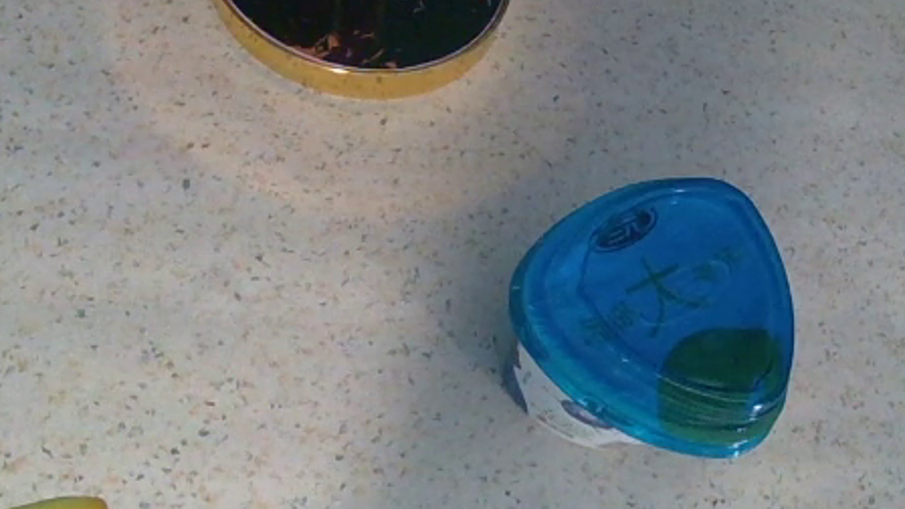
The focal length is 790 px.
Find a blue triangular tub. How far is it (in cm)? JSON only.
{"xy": [655, 308], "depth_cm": 26.1}
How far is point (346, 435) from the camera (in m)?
0.32
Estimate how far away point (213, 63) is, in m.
0.37
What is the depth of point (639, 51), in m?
0.44
